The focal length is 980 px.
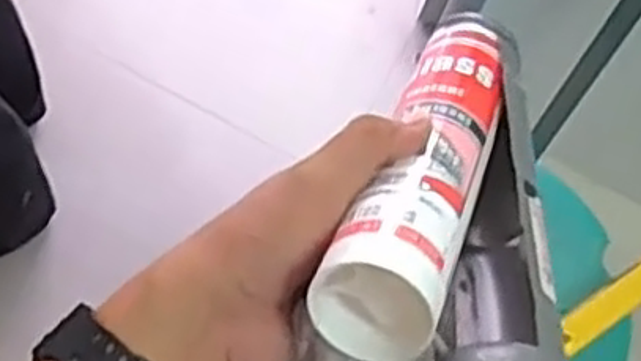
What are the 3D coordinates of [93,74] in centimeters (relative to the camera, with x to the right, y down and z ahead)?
(-44.1, -20.5, 187.5)

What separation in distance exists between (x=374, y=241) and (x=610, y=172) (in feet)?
3.439

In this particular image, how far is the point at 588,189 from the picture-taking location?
139.2cm

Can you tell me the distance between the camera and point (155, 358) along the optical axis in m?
0.377

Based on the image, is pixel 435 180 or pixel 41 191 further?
pixel 41 191

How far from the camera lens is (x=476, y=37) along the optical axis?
522 mm

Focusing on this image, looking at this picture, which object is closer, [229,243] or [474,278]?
[229,243]

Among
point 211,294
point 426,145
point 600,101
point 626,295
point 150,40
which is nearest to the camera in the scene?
point 211,294

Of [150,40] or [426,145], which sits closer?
[426,145]

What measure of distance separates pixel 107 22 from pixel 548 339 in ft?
5.183

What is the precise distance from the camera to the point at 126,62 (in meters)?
1.899

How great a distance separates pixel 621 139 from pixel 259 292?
3.434 feet

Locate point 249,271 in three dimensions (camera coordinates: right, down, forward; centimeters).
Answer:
(-2.8, 3.5, 38.1)

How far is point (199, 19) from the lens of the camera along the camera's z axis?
190.6 cm

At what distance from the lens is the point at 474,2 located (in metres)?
1.305

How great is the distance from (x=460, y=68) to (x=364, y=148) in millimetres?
106

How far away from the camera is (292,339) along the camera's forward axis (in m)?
0.419

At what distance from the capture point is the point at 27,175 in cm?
127.5

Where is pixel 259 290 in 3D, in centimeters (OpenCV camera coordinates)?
(-2.4, 4.3, 38.3)

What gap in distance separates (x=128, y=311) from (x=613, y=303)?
1.628 feet

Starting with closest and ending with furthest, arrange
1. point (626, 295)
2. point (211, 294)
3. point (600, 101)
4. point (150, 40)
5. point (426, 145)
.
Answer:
1. point (211, 294)
2. point (426, 145)
3. point (626, 295)
4. point (600, 101)
5. point (150, 40)

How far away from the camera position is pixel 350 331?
39.1 centimetres

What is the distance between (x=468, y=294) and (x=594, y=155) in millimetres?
963
